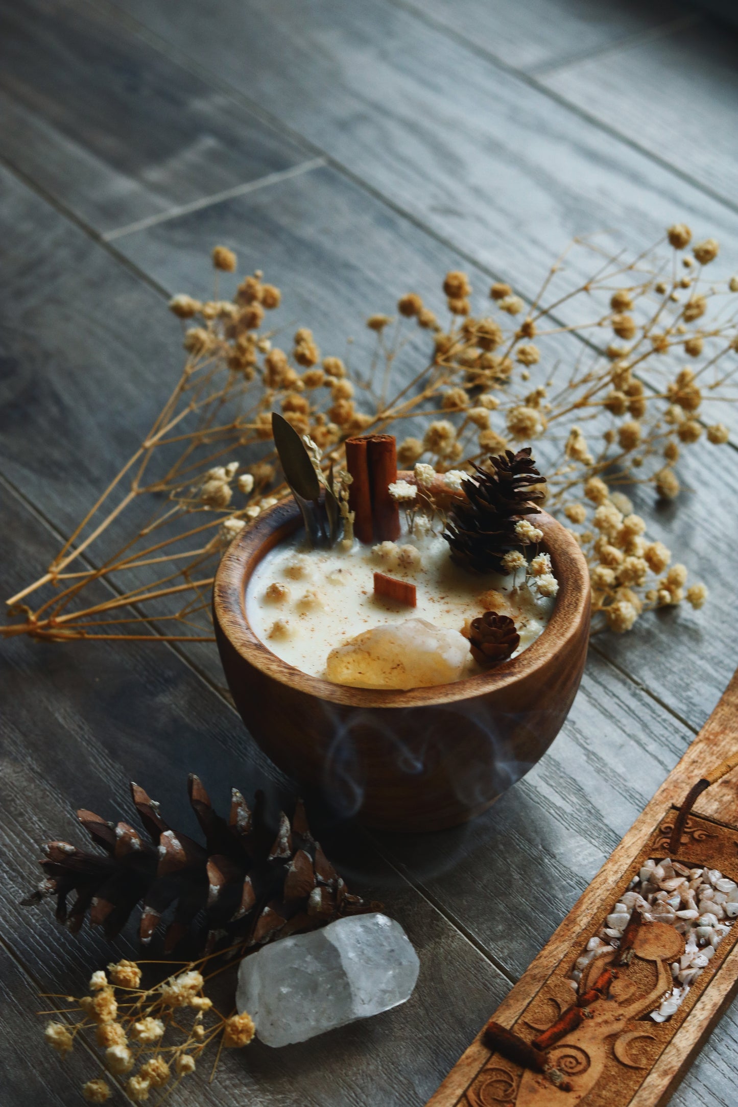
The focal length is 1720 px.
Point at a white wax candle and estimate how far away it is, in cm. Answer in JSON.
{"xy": [350, 605], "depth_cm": 55.4}
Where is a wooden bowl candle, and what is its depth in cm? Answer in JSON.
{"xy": [403, 726], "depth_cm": 50.4}
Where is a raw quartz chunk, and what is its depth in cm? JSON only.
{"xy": [327, 978], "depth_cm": 53.0}
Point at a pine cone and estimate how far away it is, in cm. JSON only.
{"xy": [199, 874], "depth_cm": 54.6}
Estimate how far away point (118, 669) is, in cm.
64.8
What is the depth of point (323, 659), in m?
0.535
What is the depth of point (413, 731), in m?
0.505
